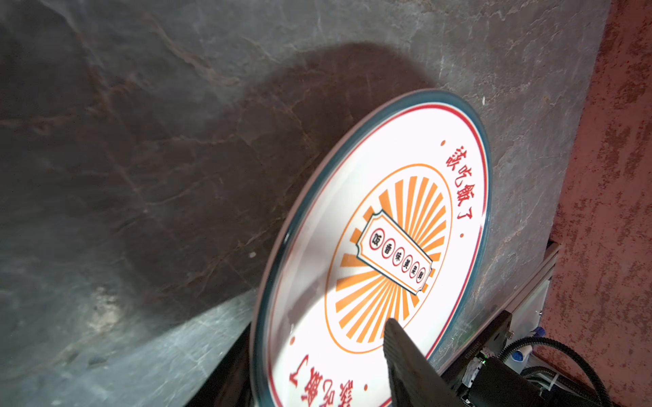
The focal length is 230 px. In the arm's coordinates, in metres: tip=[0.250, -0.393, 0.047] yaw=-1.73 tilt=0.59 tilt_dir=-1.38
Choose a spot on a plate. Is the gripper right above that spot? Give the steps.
Plate: pixel (377, 255)
Going straight down, the gripper lands at: (309, 319)
Offset right in the picture ≈ 0.045 m
Offset up in the picture ≈ 0.014 m
Picture right, in the arm's axes = (cos(yaw), sin(yaw)) = (cos(-1.73), sin(-1.73)) = (-0.159, -0.987)
Picture up, in the arm's axes = (-sin(yaw), cos(yaw)) = (0.987, -0.159)
Move = offset right × picture right + offset up × picture up = 0.045 × (-0.159, -0.987) + 0.014 × (0.987, -0.159) = (0.007, -0.047) m
Goal = tip + move = (0.250, -0.393) + (0.007, -0.047) = (0.257, -0.440) m
Length of the move = √(0.007² + (-0.047)²) = 0.048 m
Lined up (within 0.02 m)? 0.048 ≥ 0.02, so no
